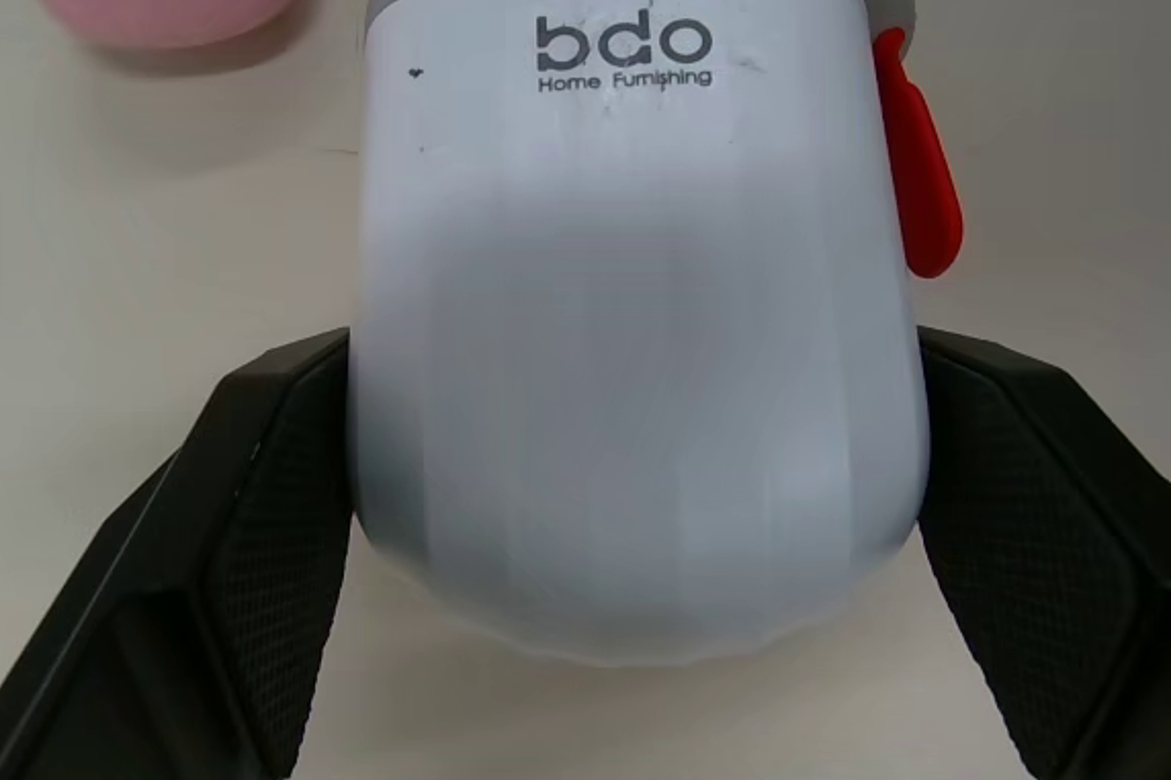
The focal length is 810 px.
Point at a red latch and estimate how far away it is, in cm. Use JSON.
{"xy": [920, 172], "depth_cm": 10.4}
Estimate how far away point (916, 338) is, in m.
0.09
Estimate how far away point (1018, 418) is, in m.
0.07
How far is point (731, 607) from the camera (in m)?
0.07
